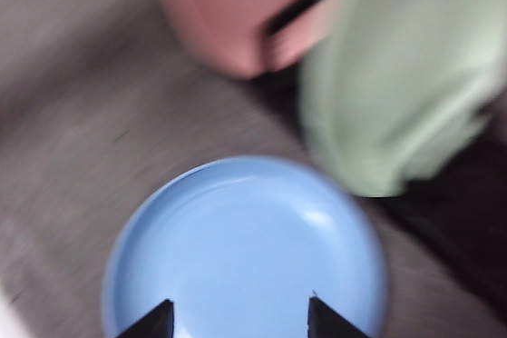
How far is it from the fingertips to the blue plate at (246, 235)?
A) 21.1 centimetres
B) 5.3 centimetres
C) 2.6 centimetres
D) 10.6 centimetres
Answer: A)
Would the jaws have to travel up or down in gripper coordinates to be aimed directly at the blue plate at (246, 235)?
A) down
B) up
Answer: A)
